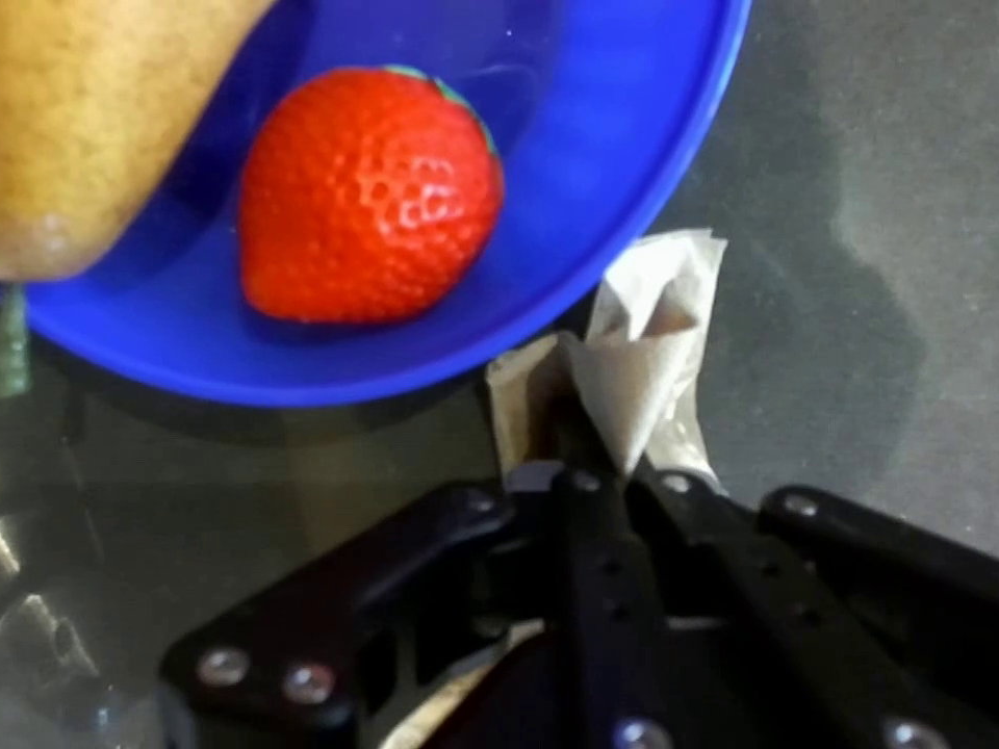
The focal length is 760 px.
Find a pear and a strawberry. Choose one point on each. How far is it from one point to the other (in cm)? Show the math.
Pear: pixel (69, 113), depth ≈ 10.0 cm
Strawberry: pixel (370, 199), depth ≈ 11.4 cm
Gap across the image ≈ 3.9 cm
Depth gap = 11.4 - 10.0 = 1.4 cm
Straight-line distance = sqrt(gap across the image^2 + depth gap^2) = sqrt(3.9^2 + 1.4^2) = 4.1 cm
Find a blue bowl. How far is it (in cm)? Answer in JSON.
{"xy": [203, 363], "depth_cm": 12.8}
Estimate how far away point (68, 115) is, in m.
0.10
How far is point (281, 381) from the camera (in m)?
0.13
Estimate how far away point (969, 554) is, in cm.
10.9
